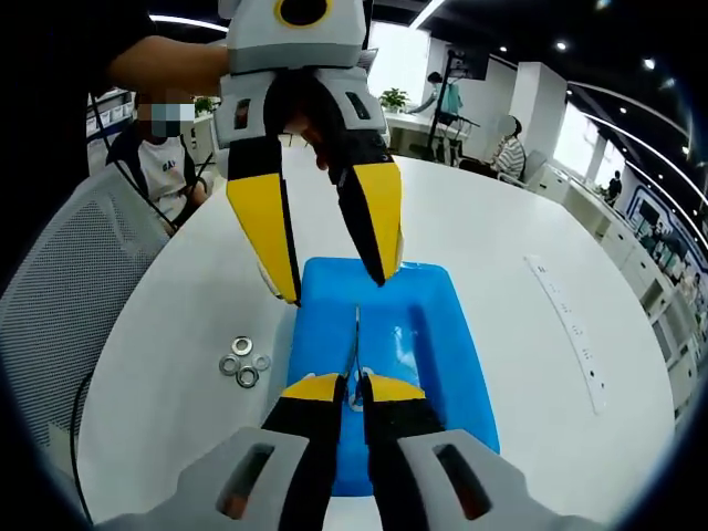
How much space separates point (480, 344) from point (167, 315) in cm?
32.1

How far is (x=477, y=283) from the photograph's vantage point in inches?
10.50

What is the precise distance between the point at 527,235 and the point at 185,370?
58.7cm

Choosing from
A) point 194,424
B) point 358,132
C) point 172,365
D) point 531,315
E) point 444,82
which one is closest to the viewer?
point 358,132

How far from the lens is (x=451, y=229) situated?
0.356m

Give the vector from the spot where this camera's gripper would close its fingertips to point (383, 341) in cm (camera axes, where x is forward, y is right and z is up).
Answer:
(7.0, 2.0, 0.0)

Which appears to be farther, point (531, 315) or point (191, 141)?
point (191, 141)

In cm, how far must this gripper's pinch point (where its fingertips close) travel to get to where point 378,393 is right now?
4.0

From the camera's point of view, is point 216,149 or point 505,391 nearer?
point 216,149

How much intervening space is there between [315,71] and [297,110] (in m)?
0.026

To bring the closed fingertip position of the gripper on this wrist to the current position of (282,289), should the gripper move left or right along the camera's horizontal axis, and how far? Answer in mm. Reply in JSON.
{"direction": "left", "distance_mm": 30}

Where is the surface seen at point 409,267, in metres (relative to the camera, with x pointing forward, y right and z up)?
(0.197, 0.046, 0.002)

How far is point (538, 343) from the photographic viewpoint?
20.3 centimetres

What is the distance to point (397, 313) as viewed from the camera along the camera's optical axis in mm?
219

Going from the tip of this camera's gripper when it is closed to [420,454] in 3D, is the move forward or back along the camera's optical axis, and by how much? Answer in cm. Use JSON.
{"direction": "back", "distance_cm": 7.9}

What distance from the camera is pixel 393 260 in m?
0.094

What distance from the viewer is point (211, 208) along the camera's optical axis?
13.12 inches

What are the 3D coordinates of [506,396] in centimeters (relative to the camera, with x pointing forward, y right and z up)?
(15.9, 13.8, -11.7)

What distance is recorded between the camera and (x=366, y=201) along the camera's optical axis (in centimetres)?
8.9

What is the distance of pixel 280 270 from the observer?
78mm

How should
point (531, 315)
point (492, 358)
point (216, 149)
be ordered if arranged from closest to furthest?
point (216, 149) < point (492, 358) < point (531, 315)

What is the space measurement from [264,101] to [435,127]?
6.154 feet

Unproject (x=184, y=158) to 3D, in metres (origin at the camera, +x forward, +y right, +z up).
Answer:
(0.614, -0.632, 0.409)

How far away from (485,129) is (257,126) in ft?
15.213

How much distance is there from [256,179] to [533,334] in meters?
0.305

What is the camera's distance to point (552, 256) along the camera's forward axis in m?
0.352

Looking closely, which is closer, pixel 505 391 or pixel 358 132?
pixel 358 132
